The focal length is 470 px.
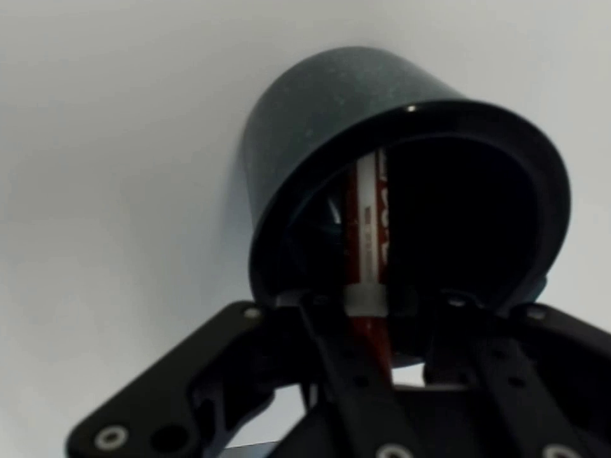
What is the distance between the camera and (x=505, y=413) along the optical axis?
0.081m

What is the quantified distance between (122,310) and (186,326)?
0.037 meters

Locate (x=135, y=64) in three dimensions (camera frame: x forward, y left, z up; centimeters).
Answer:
(18.7, 7.0, 6.7)

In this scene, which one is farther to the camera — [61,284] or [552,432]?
[61,284]

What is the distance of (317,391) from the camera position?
0.344 ft

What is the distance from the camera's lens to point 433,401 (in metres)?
0.094

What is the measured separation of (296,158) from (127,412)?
0.255 ft

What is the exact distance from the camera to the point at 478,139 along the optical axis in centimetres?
13.1

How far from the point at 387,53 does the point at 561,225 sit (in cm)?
9.5

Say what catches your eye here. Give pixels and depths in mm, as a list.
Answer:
- red marker [368,223]: 161 mm

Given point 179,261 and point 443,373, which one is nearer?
point 443,373

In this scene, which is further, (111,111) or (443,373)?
(111,111)

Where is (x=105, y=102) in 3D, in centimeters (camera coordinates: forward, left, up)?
(19.2, 8.4, 5.4)

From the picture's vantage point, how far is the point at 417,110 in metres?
0.124

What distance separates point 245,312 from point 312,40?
0.416 ft

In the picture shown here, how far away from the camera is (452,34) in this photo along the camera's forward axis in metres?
0.204

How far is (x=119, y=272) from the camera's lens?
239 millimetres

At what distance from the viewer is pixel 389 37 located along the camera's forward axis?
0.200m
